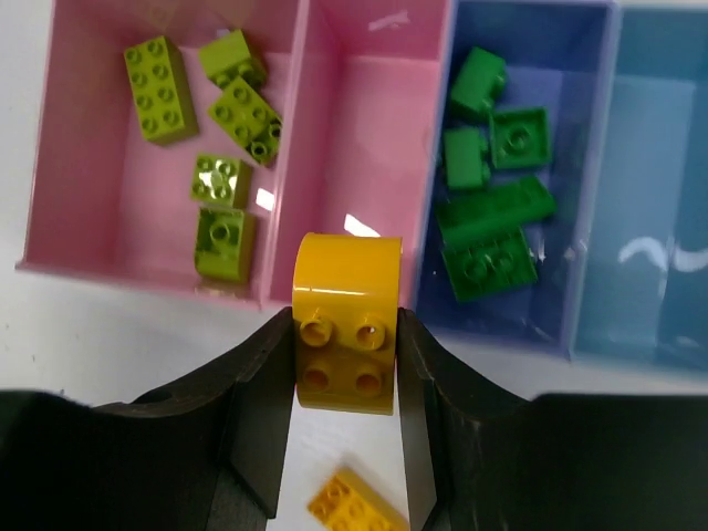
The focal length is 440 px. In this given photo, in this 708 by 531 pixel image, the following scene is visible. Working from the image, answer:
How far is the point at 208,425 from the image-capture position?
2.44 inches

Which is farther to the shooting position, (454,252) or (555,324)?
(454,252)

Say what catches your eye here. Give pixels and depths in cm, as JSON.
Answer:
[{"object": "yellow brick", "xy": [345, 282], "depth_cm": 13.1}]

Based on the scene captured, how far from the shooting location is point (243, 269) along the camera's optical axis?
11.11 inches

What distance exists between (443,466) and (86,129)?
0.307 m

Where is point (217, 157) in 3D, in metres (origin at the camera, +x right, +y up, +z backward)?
(-0.094, 0.067, -0.278)

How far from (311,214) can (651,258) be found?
0.206 metres

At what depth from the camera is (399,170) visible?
27.9 cm

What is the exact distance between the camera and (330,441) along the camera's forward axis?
289 mm

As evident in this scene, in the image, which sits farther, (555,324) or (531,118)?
(531,118)

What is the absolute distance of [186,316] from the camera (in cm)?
30.6

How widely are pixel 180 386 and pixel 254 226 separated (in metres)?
0.217

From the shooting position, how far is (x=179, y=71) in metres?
0.292

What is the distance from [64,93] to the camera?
0.255 m

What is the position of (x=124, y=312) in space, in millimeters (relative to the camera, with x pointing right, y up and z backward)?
(-174, -36, -313)

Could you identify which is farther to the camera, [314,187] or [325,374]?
[314,187]

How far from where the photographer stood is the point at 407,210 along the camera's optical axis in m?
0.279

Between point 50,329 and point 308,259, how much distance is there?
0.293m
